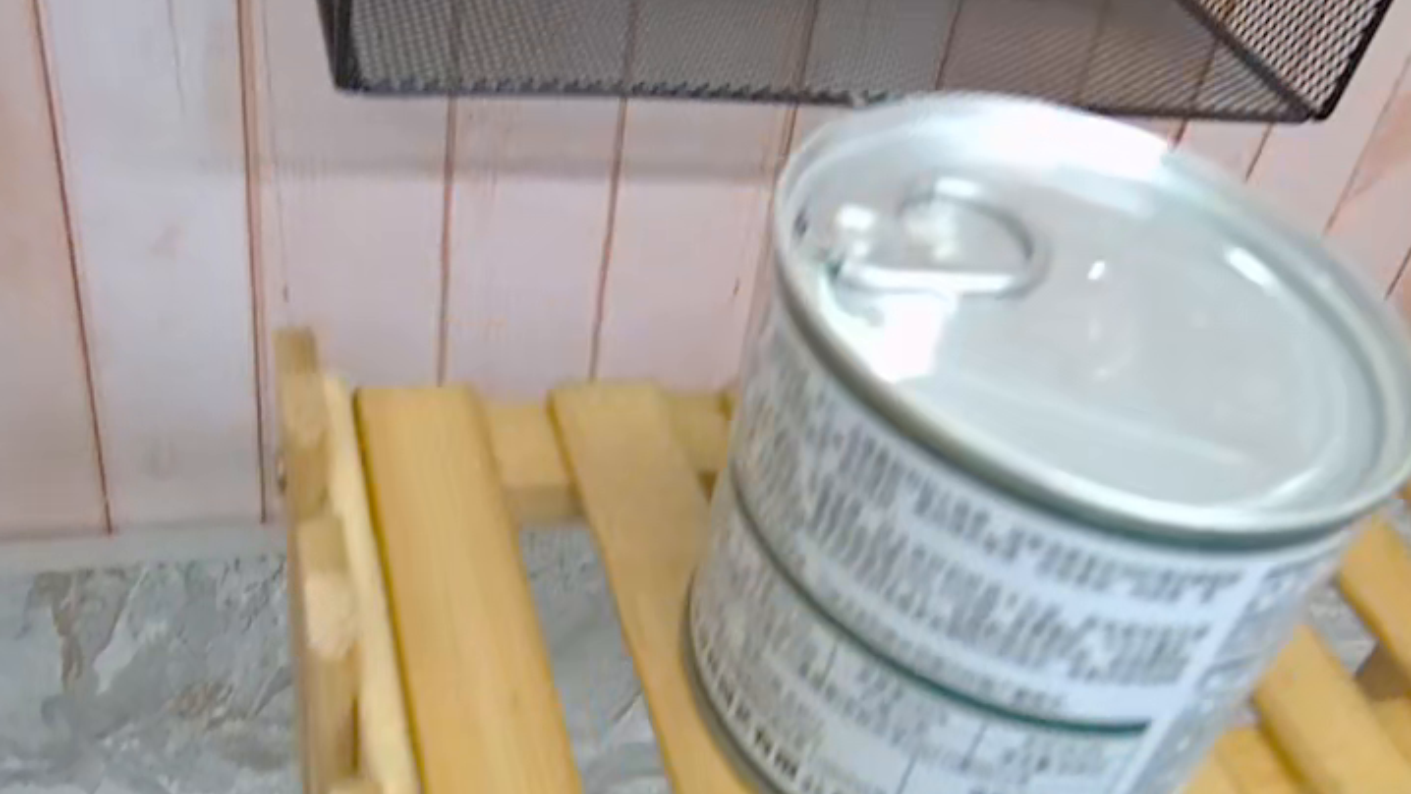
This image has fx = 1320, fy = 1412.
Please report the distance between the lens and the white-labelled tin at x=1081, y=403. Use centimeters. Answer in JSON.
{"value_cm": 13.0}
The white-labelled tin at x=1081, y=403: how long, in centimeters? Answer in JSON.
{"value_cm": 9.0}
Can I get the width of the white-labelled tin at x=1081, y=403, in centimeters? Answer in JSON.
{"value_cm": 6.3}
